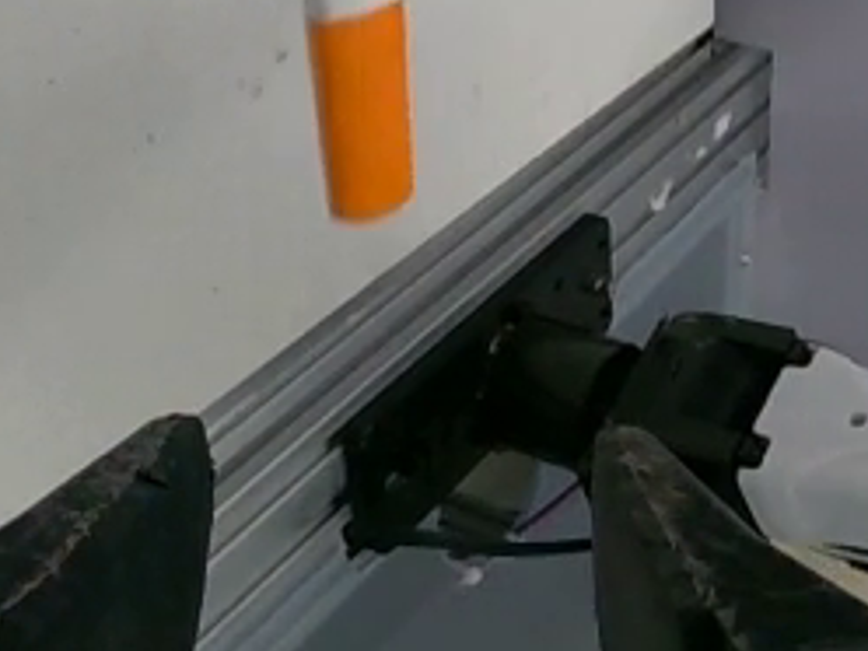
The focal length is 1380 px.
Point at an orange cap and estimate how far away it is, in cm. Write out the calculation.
Location: (358, 57)
Edge pixels: (321, 118), (408, 108)
Size in pixels = sqrt((408 - 321)**2 + (118 - 108)**2) = 88 px
True size ~ 1.1 cm
Distance = focal length * true size / size in pixels = 1380 * 1.1 / 88 = 17.3 cm
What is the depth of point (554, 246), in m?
0.64
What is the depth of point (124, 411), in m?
0.44
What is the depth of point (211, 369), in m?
0.47
